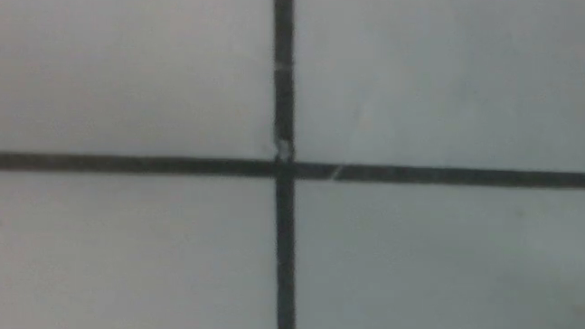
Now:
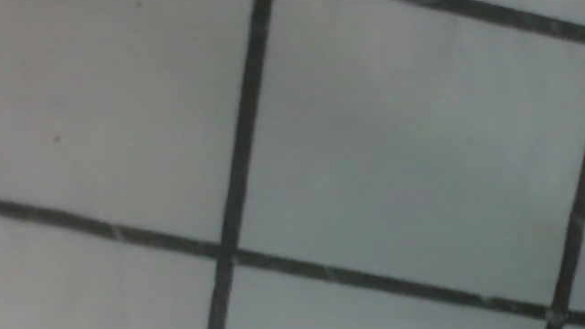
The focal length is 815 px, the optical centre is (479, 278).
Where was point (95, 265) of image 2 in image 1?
out of view
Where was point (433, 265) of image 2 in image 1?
out of view
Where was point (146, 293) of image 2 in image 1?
out of view
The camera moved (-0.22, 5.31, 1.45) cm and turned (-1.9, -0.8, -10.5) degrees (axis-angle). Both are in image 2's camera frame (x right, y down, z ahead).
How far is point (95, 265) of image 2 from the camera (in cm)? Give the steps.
In image 1: out of view, so can't triangulate
Depth: about 11.5 cm
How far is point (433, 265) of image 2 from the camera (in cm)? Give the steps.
In image 1: out of view, so can't triangulate
Depth: about 12.0 cm
